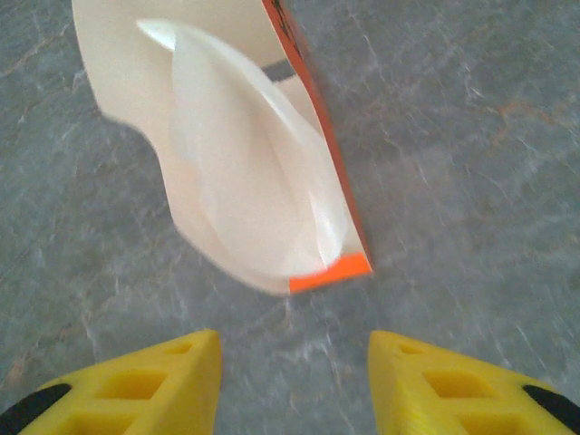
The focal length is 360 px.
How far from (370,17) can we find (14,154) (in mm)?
265

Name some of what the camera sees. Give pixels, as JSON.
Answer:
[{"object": "white paper coffee filter", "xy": [245, 181]}]

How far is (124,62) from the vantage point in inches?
4.45

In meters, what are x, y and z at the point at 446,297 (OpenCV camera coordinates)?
(0.089, 0.048, 0.205)

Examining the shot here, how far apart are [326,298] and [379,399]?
13.2 cm

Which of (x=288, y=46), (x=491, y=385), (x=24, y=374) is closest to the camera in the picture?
(x=491, y=385)

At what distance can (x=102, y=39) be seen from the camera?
11.2 cm

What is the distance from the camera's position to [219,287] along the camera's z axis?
22.5 centimetres

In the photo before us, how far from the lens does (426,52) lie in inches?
8.49

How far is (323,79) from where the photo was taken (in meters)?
0.22

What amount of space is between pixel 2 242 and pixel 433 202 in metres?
0.29

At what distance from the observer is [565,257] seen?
19.7cm

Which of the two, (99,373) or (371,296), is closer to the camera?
(99,373)

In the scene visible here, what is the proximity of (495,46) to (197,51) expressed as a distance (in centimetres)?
18.9

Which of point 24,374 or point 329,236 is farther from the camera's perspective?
point 24,374

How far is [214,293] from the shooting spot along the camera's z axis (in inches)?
8.86

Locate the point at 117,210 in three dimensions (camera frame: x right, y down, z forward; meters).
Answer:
(-0.119, -0.003, 0.239)

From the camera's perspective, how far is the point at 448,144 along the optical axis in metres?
0.21
